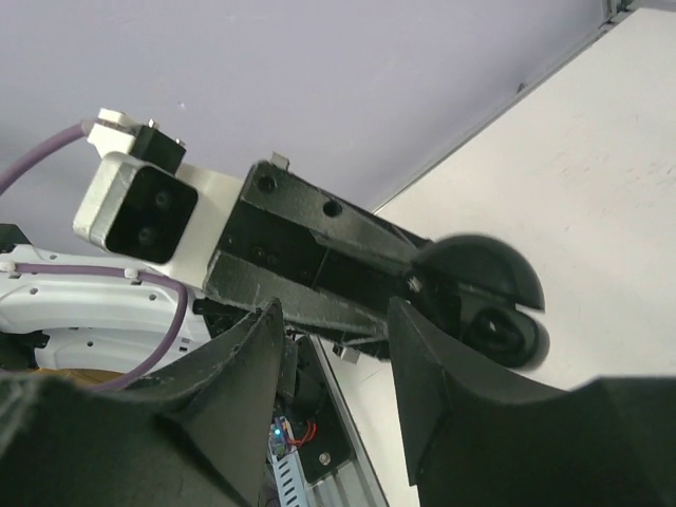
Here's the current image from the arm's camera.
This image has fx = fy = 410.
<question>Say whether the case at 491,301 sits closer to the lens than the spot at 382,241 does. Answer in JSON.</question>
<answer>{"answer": true}</answer>
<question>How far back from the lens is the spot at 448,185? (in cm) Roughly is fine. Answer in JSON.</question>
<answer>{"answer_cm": 64}</answer>
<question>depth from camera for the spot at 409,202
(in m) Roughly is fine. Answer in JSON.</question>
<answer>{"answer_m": 0.67}</answer>
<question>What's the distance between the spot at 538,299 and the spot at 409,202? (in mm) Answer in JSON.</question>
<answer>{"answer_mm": 556}</answer>
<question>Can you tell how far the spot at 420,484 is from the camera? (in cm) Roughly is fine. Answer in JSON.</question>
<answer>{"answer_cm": 9}</answer>
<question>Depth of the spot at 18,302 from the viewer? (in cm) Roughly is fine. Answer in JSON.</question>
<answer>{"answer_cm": 32}</answer>
